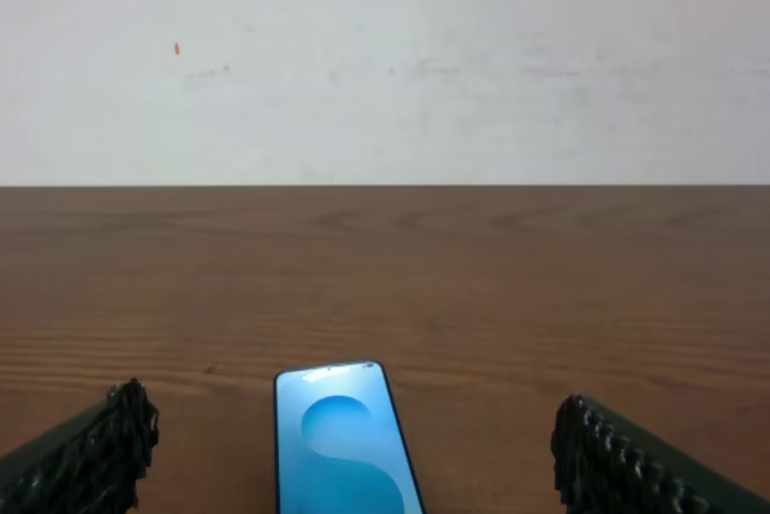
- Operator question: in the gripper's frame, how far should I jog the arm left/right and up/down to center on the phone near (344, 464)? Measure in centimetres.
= left 0.4, then down 15.0
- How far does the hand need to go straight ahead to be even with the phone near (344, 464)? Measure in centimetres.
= 11.5
